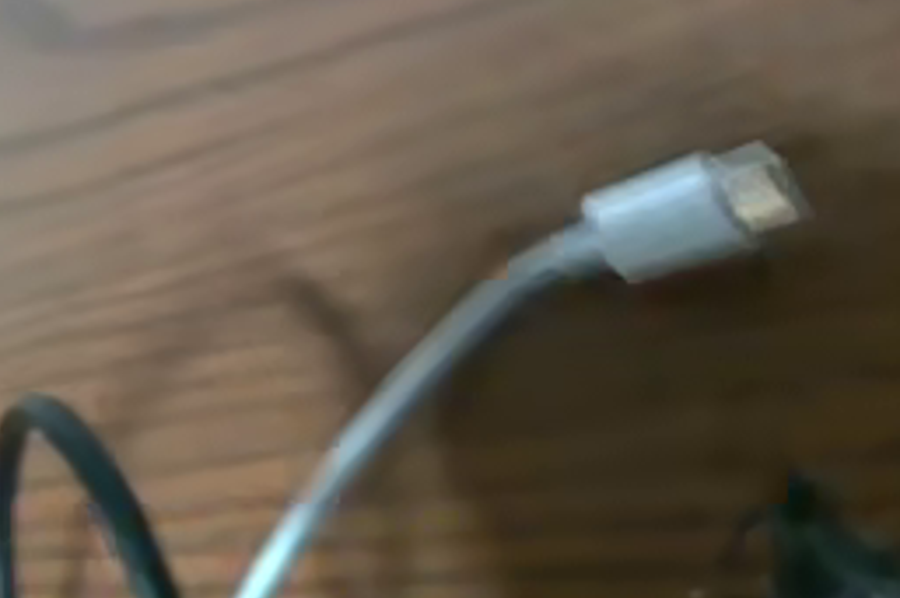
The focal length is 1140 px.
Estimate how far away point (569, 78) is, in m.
0.155
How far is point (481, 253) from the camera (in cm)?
15.5
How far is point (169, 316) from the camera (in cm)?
19.3
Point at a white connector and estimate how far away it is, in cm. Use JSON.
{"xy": [695, 215], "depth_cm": 13.7}
